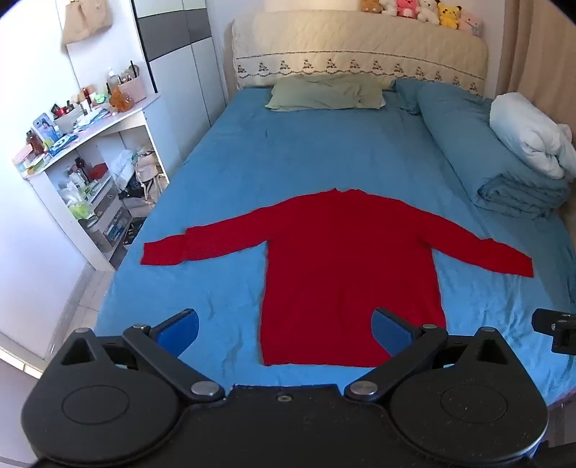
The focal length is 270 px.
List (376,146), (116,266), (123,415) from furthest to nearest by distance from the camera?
1. (116,266)
2. (376,146)
3. (123,415)

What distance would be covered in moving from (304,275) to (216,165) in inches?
24.46

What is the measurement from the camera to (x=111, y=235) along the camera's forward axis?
1203mm

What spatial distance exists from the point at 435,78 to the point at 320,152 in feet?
3.896

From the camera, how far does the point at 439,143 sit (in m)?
0.952

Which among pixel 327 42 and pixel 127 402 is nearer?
pixel 127 402

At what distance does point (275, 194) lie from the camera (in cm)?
85.8

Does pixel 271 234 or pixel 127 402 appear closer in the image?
pixel 127 402

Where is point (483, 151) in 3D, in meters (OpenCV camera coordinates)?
(0.706, -0.341, 0.689)

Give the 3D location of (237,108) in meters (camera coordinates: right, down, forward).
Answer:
(-0.258, -0.808, 1.370)

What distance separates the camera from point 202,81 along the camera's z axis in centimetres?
142.1

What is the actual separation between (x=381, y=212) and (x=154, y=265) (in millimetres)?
689

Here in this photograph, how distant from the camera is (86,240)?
1067 mm

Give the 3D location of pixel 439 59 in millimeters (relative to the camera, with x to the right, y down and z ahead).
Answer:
(1037, -1245, 1189)

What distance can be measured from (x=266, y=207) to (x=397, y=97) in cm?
122.7

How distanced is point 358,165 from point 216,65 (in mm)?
1398

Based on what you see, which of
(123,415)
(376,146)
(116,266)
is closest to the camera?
(123,415)

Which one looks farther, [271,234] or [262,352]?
[271,234]

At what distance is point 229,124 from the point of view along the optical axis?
1.236 meters

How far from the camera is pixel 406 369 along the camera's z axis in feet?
0.216

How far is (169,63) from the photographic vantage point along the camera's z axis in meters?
1.033

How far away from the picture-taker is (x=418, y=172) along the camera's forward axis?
87.7 centimetres

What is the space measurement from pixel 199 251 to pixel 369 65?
1566 mm
